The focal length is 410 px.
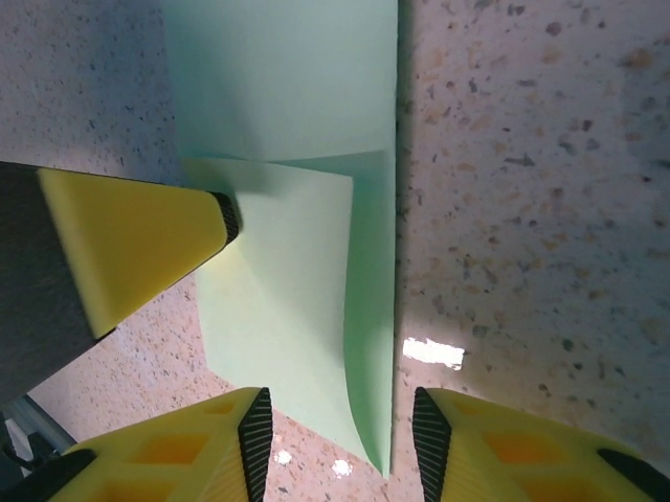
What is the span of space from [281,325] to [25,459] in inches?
23.20

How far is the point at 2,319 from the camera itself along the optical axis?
0.077 metres

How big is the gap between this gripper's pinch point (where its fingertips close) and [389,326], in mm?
26

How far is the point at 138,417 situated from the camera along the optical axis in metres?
0.254

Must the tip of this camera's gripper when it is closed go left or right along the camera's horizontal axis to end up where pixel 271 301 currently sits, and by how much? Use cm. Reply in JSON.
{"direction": "left", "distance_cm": 2.3}

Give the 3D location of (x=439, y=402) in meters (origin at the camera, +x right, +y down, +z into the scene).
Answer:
(0.020, 0.028, 0.079)

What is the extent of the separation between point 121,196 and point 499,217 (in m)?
0.080

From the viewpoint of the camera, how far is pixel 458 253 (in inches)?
3.61

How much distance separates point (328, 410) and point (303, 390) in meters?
0.011

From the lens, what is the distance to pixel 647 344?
73mm

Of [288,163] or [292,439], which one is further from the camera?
[292,439]

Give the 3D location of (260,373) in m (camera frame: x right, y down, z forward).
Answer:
(-0.029, 0.045, 0.153)

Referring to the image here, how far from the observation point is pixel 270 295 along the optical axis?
0.137 meters

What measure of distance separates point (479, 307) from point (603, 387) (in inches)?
1.08

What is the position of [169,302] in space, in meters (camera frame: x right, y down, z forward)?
(-0.077, 0.022, 0.188)

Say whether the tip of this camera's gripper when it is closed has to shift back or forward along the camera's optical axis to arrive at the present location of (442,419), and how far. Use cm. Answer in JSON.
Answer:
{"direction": "back", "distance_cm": 2.2}

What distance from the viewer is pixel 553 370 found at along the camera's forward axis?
0.085m

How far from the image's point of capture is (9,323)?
7.8 cm

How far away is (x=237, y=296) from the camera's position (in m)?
0.149

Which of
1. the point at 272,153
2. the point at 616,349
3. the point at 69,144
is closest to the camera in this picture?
the point at 616,349

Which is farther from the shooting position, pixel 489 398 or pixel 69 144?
pixel 69 144

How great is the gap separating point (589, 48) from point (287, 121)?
0.073 m

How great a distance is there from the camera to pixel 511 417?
7.2cm

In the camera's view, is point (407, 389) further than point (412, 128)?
Yes

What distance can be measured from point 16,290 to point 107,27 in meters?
0.133

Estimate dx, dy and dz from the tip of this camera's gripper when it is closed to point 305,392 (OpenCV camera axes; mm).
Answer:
(-12, 12, 47)

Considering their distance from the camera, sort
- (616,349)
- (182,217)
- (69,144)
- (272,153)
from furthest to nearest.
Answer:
(69,144)
(272,153)
(182,217)
(616,349)
